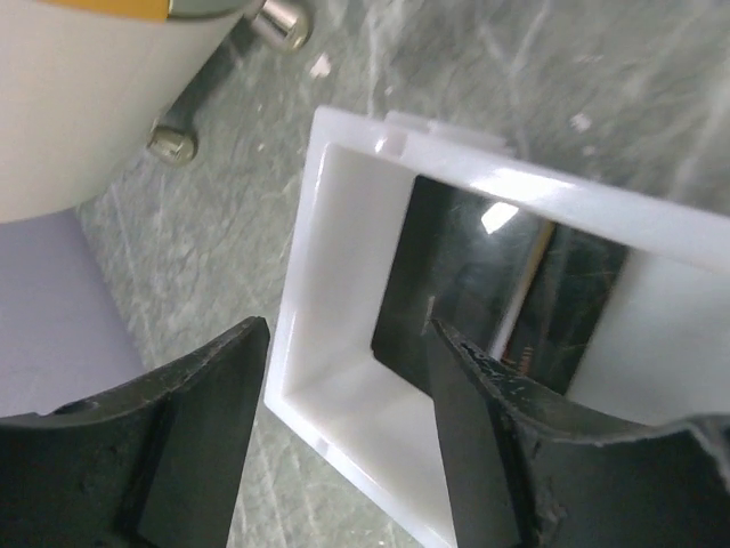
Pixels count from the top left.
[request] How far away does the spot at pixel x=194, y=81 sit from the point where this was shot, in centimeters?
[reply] 30.1 cm
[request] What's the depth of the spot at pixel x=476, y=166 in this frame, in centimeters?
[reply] 10.9 cm
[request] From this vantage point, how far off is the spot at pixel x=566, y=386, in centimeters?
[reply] 17.8 cm
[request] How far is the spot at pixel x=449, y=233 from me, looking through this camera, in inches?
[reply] 7.6 in
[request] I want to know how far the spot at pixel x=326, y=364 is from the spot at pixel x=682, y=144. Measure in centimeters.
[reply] 15.8 cm
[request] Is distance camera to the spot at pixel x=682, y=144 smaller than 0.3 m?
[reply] yep
